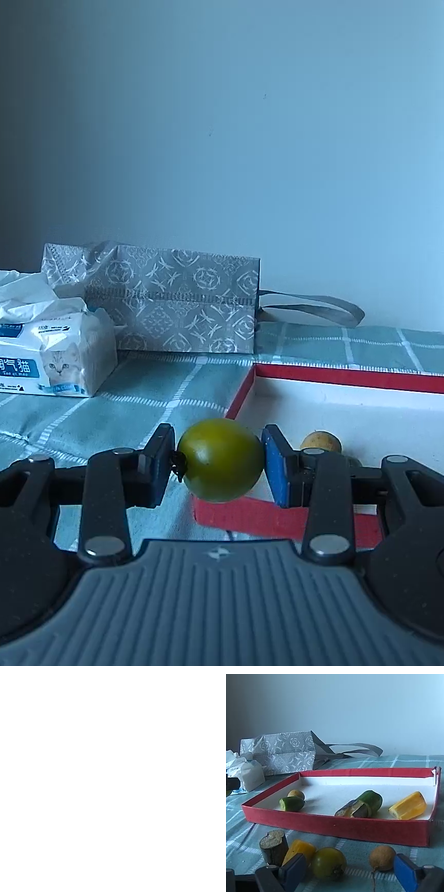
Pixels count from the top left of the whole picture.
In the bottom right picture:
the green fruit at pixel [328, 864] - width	0.034m
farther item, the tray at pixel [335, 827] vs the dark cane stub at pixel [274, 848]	the tray
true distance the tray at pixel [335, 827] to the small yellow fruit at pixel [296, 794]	0.142m
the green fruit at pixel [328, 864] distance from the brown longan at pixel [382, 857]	0.052m
